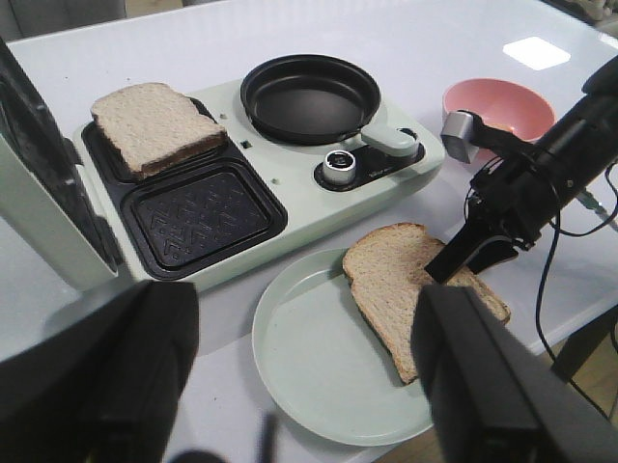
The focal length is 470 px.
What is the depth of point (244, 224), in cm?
44.5
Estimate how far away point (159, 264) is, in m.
0.409
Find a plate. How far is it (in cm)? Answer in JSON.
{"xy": [326, 370], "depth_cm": 40.4}
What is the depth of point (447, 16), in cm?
87.6
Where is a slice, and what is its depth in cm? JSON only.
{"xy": [153, 124], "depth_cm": 51.1}
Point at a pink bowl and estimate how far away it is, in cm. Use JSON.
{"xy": [507, 106], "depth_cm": 62.9}
